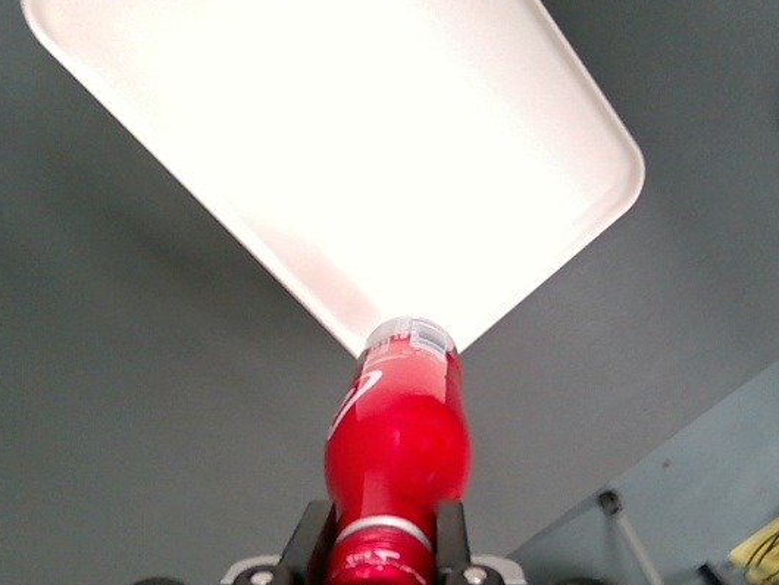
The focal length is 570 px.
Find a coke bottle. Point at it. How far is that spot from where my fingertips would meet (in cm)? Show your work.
Where the fingertips would meet: at (376, 532), depth ≈ 15.5 cm
Coke bottle: at (394, 485), depth ≈ 15.9 cm
Ahead = object depth - fingertip depth = 15.9 - 15.5 = 0.4 cm
Right of the fingertips ≈ 0.5 cm
Down from the fingertips ≈ -1.2 cm
Straight-line distance = √(ahead² + right² + down²) = √(0.4² + 0.5² + (-1.2)²) = 1.4 cm
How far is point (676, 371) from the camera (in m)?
0.515
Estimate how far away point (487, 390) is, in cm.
49.4
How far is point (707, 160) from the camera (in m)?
0.453
